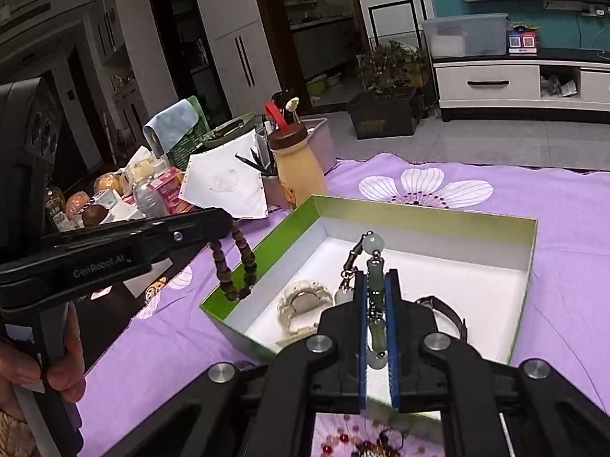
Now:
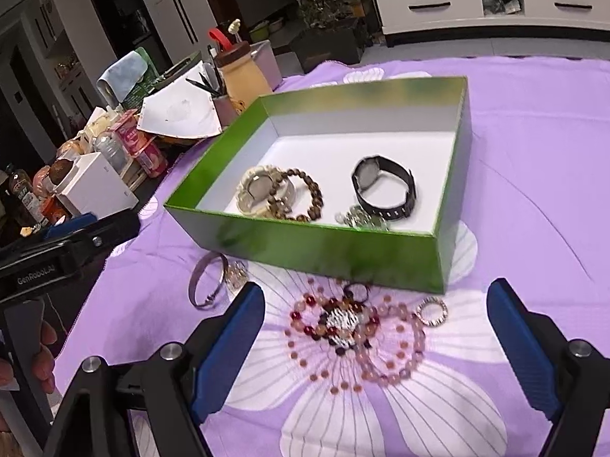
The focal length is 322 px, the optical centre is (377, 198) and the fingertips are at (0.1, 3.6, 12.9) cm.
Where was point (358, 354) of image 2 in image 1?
out of view
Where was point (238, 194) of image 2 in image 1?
[279, 305]
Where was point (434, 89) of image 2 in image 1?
[501, 227]
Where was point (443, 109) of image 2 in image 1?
[508, 249]
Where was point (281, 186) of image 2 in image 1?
[326, 301]
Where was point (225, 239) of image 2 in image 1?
[259, 353]
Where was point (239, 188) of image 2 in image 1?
[281, 299]
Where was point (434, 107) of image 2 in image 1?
[498, 244]
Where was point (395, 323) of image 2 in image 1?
out of view
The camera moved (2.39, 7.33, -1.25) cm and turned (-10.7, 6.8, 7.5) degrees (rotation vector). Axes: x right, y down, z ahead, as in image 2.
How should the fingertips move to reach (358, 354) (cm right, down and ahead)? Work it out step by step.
Match in image 1: out of view, so can't triangulate
Estimated depth ≈ 20.7 cm
Right of the camera ≈ -1.3 cm
Down from the camera ≈ 10.9 cm
From the fingertips = (right, down, depth) - fingertips = (-1.3, 10.9, 20.7) - (0.1, 3.6, 12.9) = (-1.4, 7.3, 7.8) cm
Would closing now pinch that exact spot? no
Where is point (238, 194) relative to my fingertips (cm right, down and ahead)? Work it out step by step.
Match in image 1: (279, 305)
Lens distortion: too large to triangulate
Estimated depth ≈ 32.9 cm
Right of the camera ≈ -15.2 cm
Down from the camera ≈ -0.4 cm
From the fingertips = (right, down, depth) - fingertips = (-15.2, -0.4, 32.9) - (0.1, 3.6, 12.9) = (-15.3, -4.0, 20.0) cm
Would closing now pinch that exact spot? no
